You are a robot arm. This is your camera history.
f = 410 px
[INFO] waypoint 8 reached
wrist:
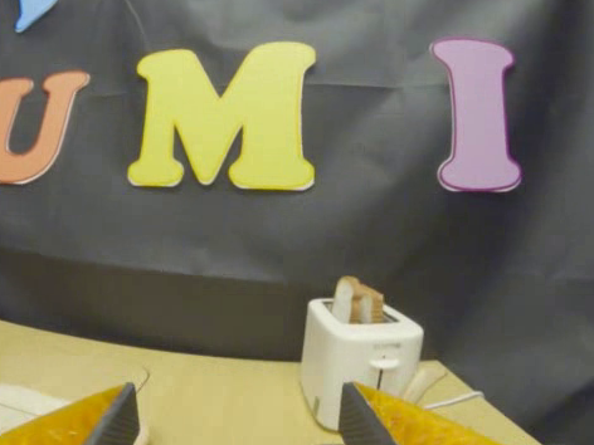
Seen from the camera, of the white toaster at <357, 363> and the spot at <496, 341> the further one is the spot at <496, 341>.
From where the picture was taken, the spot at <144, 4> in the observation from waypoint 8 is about 0.75 metres away.
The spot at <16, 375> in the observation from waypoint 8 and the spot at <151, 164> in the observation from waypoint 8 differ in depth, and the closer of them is the spot at <16, 375> in the observation from waypoint 8.
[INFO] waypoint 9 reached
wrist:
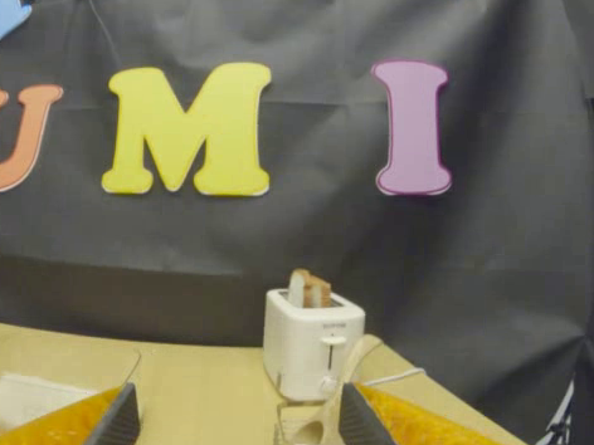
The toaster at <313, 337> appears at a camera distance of 0.55 metres.
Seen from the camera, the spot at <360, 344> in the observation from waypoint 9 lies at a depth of 0.44 metres.
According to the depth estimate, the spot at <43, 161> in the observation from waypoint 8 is 0.75 metres from the camera.
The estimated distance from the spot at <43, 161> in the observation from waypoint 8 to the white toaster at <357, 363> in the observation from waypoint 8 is 0.75 metres.
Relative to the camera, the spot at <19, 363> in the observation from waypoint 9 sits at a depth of 0.51 metres.
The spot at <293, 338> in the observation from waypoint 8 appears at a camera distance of 0.70 metres.
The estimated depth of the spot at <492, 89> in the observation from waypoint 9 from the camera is 0.78 metres.
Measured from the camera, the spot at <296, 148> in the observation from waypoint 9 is 0.79 metres away.
